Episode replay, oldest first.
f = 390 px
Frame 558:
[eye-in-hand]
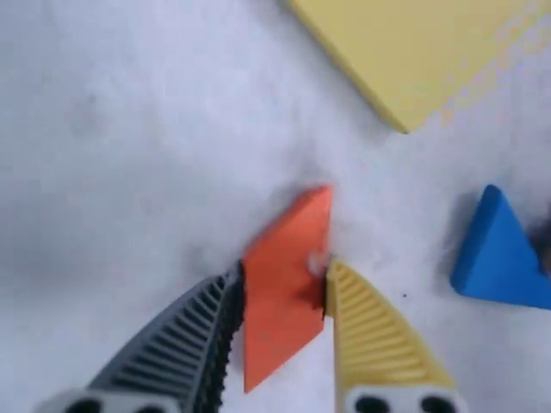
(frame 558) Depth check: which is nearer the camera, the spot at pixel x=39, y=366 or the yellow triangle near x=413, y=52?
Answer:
Going with the yellow triangle near x=413, y=52.
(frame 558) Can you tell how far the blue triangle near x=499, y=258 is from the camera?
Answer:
About 106 mm from the camera.
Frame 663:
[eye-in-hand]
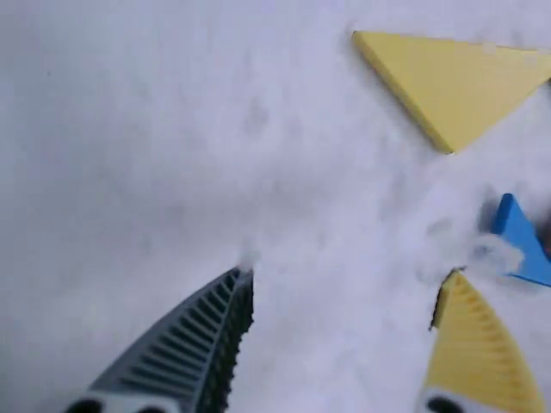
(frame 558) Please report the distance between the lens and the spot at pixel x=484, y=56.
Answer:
That's 86 mm.
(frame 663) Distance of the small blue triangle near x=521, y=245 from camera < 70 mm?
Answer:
no
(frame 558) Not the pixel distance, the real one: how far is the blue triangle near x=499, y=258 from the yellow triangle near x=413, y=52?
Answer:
Somewhere around 60 mm.
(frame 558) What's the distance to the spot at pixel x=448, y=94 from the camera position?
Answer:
88 mm or so.
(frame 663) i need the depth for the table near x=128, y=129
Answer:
Approximately 164 mm.
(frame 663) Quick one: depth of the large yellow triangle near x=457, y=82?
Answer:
Somewhere near 153 mm.
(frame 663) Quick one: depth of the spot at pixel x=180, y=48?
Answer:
The spot at pixel x=180, y=48 sits about 162 mm away.
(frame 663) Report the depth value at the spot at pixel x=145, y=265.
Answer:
Looks like 168 mm.
